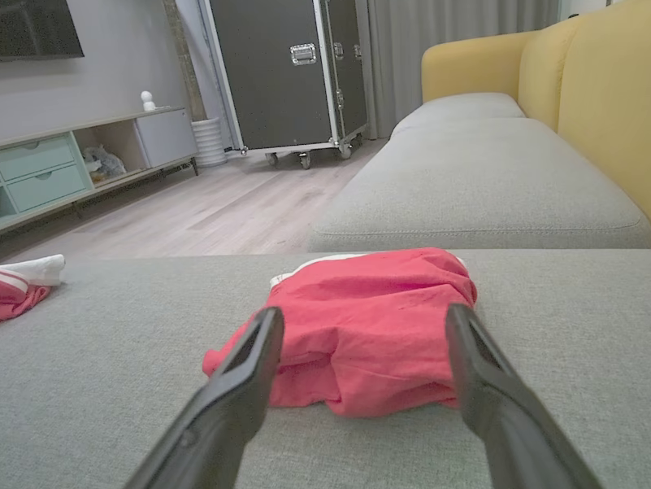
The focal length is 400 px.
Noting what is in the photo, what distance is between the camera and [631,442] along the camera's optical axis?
18.9cm

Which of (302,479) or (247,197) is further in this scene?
(247,197)

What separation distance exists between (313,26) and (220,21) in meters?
0.60

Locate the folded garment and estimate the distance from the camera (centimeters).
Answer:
(366,328), 22.4 centimeters

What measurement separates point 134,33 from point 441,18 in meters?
2.34

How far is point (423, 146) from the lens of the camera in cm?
110.4

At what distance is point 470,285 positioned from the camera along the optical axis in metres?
0.28

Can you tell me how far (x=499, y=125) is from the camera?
4.290ft

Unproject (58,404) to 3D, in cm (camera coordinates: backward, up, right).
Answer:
(-29.9, -11.9, -19.8)

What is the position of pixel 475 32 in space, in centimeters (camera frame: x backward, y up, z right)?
(-325.2, 167.4, 118.9)

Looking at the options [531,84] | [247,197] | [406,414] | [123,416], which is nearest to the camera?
[406,414]

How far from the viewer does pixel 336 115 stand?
2739 millimetres

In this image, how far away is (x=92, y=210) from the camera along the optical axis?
270.4 cm

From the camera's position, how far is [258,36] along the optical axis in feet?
8.73

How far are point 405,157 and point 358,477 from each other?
2.990ft

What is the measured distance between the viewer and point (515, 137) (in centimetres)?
109.1

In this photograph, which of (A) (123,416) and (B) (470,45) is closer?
(A) (123,416)

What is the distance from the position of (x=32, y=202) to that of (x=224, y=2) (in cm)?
161.0
